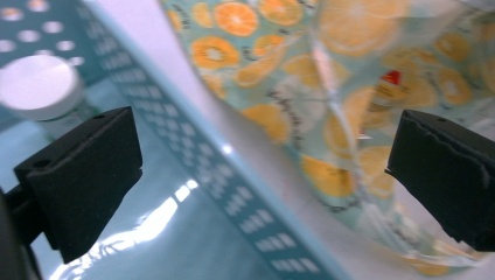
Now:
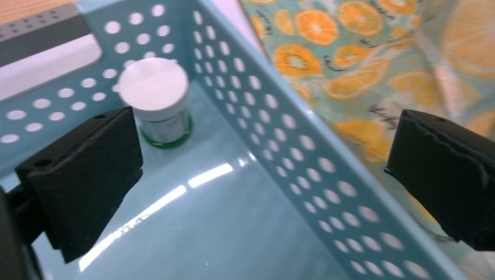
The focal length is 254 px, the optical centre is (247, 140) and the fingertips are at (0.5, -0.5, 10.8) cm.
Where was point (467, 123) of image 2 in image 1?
[346, 99]
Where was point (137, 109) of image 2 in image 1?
[19, 108]
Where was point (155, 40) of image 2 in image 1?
[45, 37]
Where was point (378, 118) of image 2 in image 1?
[274, 101]
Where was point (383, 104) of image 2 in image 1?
[278, 88]
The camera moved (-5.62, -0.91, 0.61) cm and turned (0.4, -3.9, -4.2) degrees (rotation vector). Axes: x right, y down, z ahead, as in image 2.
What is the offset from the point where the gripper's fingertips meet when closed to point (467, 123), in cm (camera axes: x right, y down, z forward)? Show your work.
Match in image 1: (346, 99)
Lens distortion: small
Without the rotation = (346, 99) rotated by (-0.4, 3.9, 4.2) degrees = (369, 108)
Disparity in x = 369 - 467 = -98 px
Pixels from centre = 369 - 247 = 122 px
Depth = (focal length * move right - pixels from centre * move ahead) / disparity = (254 * (-5.62) - 122 * 0.61) / (-98) = (-1427.48 - 74.42) / (-98) = -1501.9 / (-98) = 15.3 cm
Right of the camera = (x - centre x) * depth / focal length = (467 - 247) * 15.3 / 254 = 13.3 cm
Down from the camera = (y - centre y) * depth / focal length = (123 - 140) * 15.3 / 254 = -1.0 cm
Offset = (right, down, depth) - fingertips = (13.3, -1.0, 15.3) - (0.5, -0.5, 10.8) = (12.8, -0.5, 4.5) cm
Would the fingertips close on that exact spot? no
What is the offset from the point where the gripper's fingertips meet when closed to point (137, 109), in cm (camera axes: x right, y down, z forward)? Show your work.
Match in image 1: (19, 108)
Lens distortion: small
Without the rotation = (19, 108) rotated by (-0.4, 3.9, 4.2) degrees = (51, 96)
Disparity in x = 51 - 137 = -86 px
Pixels from centre = 51 - 247 = -196 px
Depth = (focal length * move right - pixels from centre * move ahead) / disparity = (254 * (-5.62) - (-196) * 0.61) / (-86) = (-1427.48 - (-119.56)) / (-86) = -1307.92 / (-86) = 15.2 cm
Right of the camera = (x - centre x) * depth / focal length = (137 - 247) * 15.2 / 254 = -6.6 cm
Down from the camera = (y - centre y) * depth / focal length = (109 - 140) * 15.2 / 254 = -1.9 cm
Offset = (right, down, depth) - fingertips = (-6.6, -1.9, 15.2) - (0.5, -0.5, 10.8) = (-7.1, -1.4, 4.4) cm
Would the fingertips close on that exact spot? no
